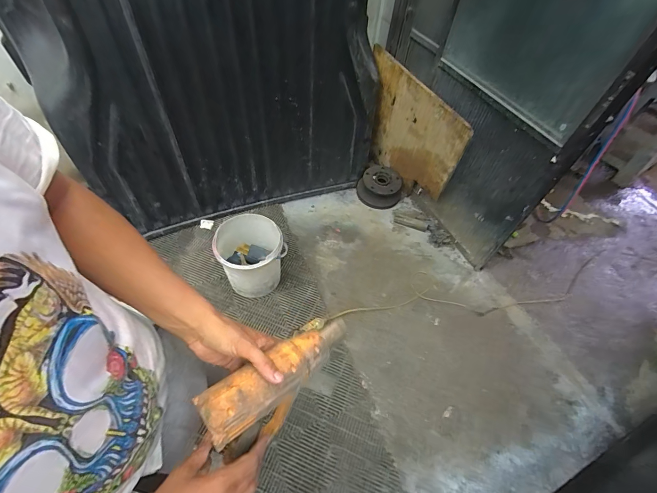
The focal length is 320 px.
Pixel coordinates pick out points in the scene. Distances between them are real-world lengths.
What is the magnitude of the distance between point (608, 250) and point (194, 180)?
2399 mm

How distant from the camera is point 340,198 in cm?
204.9

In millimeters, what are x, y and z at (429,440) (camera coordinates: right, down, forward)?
(400, 771, 1257)

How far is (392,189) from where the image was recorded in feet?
6.327

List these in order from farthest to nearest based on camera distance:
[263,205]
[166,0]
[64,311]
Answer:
[263,205], [166,0], [64,311]

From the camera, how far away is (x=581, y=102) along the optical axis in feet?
3.558

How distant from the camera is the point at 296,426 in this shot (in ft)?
4.058

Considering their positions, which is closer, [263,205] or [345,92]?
[345,92]

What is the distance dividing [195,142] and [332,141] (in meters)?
0.730

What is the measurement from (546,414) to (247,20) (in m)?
2.026

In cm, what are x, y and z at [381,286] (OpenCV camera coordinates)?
(28.2, 21.3, 167.0)

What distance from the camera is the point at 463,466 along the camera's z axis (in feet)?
3.971

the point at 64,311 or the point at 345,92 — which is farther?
the point at 345,92

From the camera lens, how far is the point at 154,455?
45.0cm

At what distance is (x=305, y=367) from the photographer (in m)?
0.446

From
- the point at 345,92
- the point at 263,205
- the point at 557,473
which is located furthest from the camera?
the point at 263,205

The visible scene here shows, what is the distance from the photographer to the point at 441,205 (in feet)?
6.186

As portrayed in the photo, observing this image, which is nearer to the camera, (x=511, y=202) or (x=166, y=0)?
(x=166, y=0)

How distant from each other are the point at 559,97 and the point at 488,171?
45.9 centimetres

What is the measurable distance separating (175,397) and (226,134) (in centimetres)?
124.4

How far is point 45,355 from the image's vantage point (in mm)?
231

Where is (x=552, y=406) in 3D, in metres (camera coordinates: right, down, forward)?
(0.953, 0.684, 1.348)

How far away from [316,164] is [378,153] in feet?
1.674
